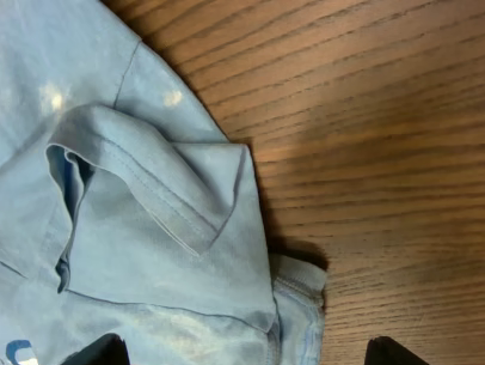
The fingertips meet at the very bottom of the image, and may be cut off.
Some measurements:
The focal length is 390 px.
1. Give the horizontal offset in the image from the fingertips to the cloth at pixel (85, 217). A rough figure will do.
left: 3 in
